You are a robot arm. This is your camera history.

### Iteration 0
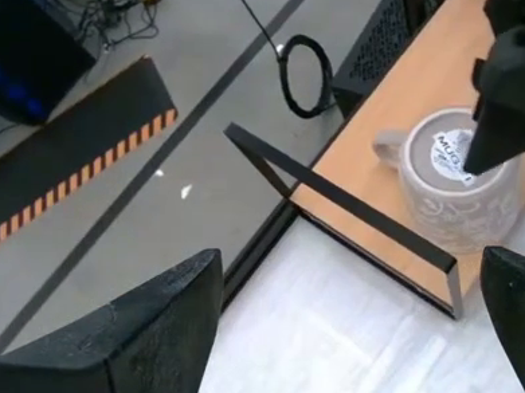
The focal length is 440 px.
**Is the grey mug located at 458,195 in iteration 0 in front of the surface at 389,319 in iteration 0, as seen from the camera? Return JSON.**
{"value": true}


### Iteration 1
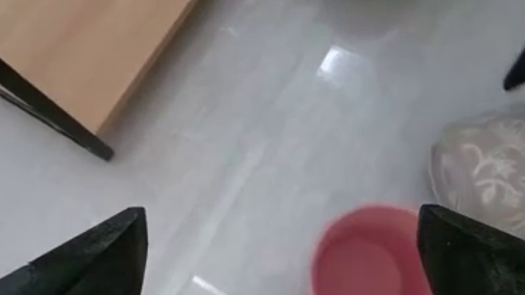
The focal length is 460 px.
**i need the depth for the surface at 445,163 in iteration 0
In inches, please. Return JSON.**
{"value_in": 12.5}

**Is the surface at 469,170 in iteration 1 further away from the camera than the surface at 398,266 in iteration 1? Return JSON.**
{"value": false}

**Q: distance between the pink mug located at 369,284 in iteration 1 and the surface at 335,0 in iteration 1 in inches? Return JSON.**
{"value_in": 10.1}

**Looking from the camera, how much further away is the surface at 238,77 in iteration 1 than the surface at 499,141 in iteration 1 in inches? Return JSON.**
{"value_in": 5.0}

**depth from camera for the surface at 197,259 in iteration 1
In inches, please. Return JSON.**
{"value_in": 14.3}

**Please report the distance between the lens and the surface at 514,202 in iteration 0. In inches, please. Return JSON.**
{"value_in": 12.8}

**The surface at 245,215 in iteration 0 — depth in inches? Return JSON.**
{"value_in": 61.2}

